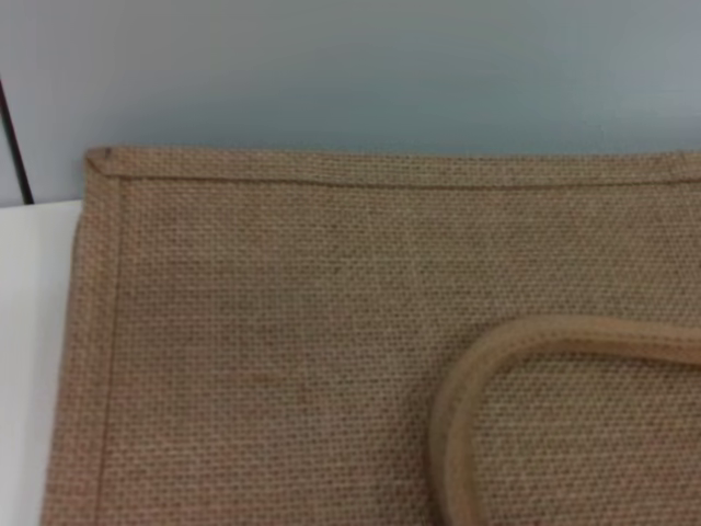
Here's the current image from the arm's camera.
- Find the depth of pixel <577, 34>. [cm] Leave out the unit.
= 24.4
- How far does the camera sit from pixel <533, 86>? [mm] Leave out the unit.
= 258
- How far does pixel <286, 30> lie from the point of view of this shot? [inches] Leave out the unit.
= 8.6
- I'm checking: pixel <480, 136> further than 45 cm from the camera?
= Nope.
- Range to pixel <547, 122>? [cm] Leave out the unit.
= 27.3
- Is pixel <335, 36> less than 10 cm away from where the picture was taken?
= Nope.
